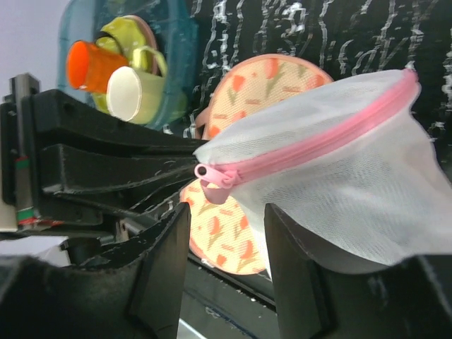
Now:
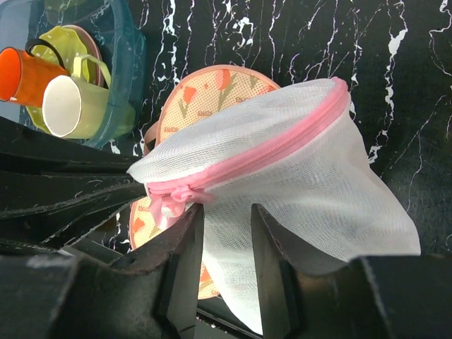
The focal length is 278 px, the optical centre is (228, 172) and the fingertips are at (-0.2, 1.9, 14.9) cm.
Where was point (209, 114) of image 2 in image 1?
[256, 103]
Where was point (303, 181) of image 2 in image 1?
[346, 177]
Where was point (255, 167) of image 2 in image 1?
[298, 160]
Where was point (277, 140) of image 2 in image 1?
[323, 136]
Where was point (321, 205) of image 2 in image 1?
[366, 202]
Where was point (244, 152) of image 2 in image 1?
[290, 145]
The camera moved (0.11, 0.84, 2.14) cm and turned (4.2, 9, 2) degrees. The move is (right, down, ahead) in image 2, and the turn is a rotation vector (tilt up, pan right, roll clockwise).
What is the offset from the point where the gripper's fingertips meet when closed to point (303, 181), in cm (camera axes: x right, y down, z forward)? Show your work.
Same point in image 1: (346, 177)
Lens distortion: small
Corrected for the turn = (346, 177) rotated by (-4.2, -9, -2) degrees = (298, 194)
Disparity in y = 194 - 181 = 13 px
Pixels from centre = 194 - 172 = 22 px
Depth = (focal length · move down - pixels from centre · move ahead) / disparity = (278 · 0.84 - 22 · 2.14) / 13 = (233.52 - 47.08) / 13 = 186.44 / 13 = 14.3 cm
Right of the camera = (x - centre x) · depth / focal length = (303 - 228) · 14.3 / 278 = 3.9 cm
Down from the camera = (y - centre y) · depth / focal length = (181 - 172) · 14.3 / 278 = 0.5 cm
From the fingertips = (right, down, depth) - fingertips = (3.9, 0.5, 14.3) - (-0.2, 1.9, 14.9) = (4.1, -1.4, -0.6) cm
Would the fingertips close on that exact spot? maybe
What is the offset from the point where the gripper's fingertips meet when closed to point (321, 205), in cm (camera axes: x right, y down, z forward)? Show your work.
Same point in image 1: (366, 202)
Lens distortion: too large to triangulate
Estimated depth ≈ 16.1 cm
Right of the camera = (x - centre x) · depth / focal length = (321 - 228) · 16.1 / 278 = 5.4 cm
Down from the camera = (y - centre y) · depth / focal length = (205 - 172) · 16.1 / 278 = 1.9 cm
From the fingertips = (right, down, depth) - fingertips = (5.4, 1.9, 16.1) - (-0.2, 1.9, 14.9) = (5.6, 0.0, 1.2) cm
Would the fingertips close on that exact spot? no
